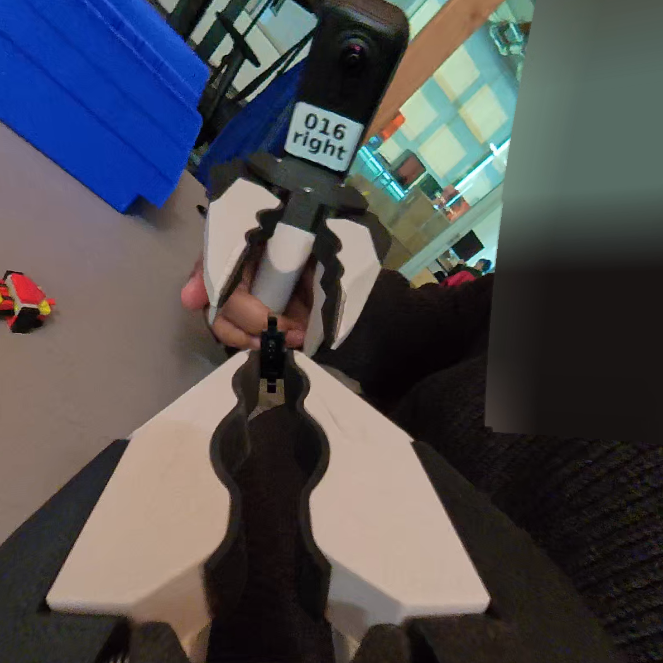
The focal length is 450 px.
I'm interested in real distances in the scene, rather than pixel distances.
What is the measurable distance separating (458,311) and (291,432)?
0.198 m

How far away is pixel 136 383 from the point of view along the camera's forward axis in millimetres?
247

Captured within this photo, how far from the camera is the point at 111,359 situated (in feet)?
0.801

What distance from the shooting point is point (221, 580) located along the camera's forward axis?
0.208ft

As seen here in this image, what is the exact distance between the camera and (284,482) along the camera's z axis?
0.788ft

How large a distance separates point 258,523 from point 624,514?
0.485 ft

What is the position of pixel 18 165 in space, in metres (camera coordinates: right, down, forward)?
(-0.212, -0.109, 0.298)

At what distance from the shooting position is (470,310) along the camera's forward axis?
400 millimetres

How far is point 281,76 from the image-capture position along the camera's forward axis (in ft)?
5.920

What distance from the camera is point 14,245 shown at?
0.243m

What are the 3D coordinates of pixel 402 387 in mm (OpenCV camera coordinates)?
(60, 54, 407)

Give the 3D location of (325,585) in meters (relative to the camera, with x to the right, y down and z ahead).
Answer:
(-0.001, 0.041, 0.066)

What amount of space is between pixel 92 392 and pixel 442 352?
11.22 inches

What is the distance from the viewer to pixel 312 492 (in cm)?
7.9

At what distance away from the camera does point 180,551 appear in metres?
0.064
